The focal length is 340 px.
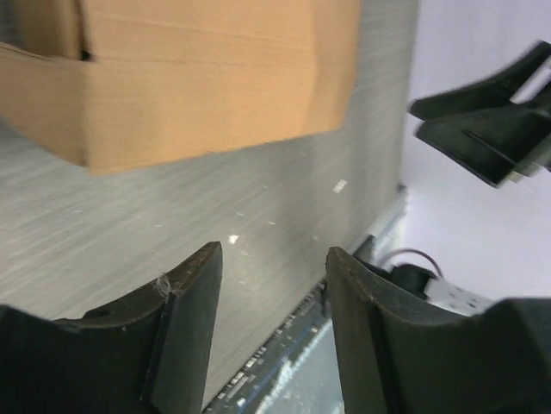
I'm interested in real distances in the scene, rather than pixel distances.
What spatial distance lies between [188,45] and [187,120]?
3.9cm

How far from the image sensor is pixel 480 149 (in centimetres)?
27.4

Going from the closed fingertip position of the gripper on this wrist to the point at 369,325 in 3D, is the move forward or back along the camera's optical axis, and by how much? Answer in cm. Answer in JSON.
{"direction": "back", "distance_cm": 7.0}

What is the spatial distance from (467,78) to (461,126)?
1.530 feet

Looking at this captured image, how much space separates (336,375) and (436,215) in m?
0.448

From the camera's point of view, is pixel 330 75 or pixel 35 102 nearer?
pixel 35 102

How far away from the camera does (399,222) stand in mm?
847

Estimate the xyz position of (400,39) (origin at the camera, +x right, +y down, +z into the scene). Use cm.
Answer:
(21.1, -28.7, 56.6)

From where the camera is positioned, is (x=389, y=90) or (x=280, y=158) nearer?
(x=280, y=158)

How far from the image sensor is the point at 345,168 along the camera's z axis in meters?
0.525

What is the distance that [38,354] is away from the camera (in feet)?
0.134

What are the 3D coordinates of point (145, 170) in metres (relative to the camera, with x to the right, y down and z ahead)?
(-0.098, -0.029, 0.251)

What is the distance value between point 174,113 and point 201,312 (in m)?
0.117

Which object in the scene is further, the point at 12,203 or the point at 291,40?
the point at 291,40

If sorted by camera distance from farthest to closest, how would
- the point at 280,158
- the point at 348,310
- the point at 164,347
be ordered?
1. the point at 280,158
2. the point at 348,310
3. the point at 164,347

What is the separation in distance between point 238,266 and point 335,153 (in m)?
0.221

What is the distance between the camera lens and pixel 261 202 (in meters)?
0.376

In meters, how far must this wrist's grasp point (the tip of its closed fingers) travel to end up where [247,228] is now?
0.221

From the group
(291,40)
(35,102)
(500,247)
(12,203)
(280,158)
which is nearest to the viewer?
(35,102)

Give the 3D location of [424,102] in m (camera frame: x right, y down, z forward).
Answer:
(0.139, -0.100, 0.315)

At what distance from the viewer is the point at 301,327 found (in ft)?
1.790

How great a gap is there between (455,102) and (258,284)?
0.288m

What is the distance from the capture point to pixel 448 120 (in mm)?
273

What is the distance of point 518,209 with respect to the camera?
2.296 ft

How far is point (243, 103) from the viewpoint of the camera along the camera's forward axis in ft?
0.733

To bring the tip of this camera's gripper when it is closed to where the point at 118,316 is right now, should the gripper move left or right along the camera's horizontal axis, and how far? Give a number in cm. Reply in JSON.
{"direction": "left", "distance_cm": 3.0}

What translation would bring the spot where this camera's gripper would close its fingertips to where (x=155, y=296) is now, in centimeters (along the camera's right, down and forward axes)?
(-2.9, 0.6, -6.3)
